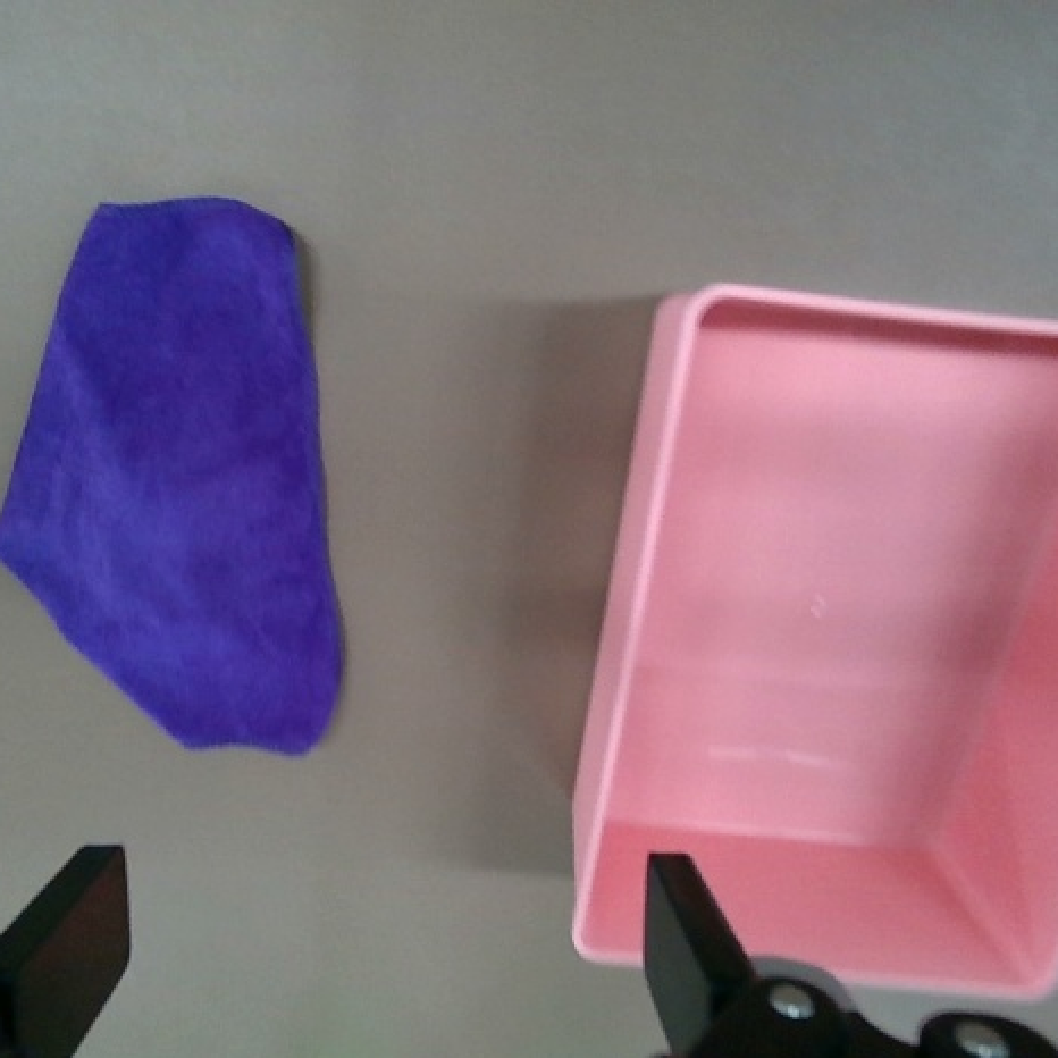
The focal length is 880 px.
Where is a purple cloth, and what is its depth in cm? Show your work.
Position in the image: (162, 523)
Edge pixels: (128, 207), (180, 740)
Apparent size = sqrt((180 - 128)^2 + (740 - 207)^2) = 536 px
True size ≈ 28.6 cm
Depth = focal length * true size / apparent size = 880 * 28.6 / 536 = 47.0 cm
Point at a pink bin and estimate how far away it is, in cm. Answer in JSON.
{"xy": [884, 693], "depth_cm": 48.2}
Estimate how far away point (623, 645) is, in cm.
38.6
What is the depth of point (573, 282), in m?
0.415
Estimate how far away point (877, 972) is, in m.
0.434
